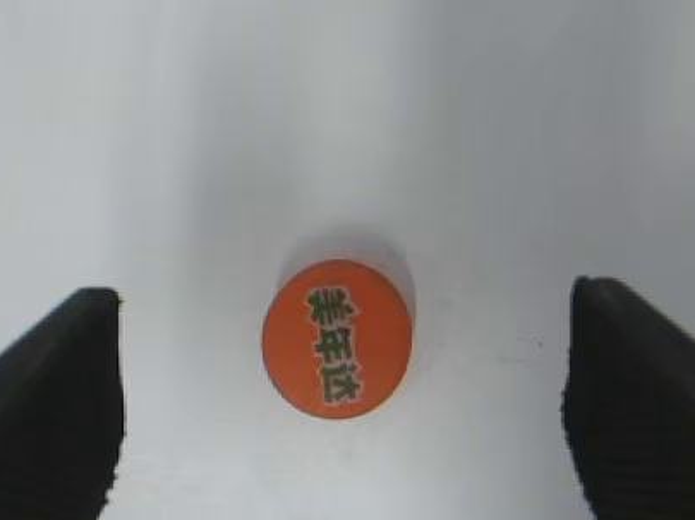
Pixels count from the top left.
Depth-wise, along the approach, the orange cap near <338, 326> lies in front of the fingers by 0.7 inches.
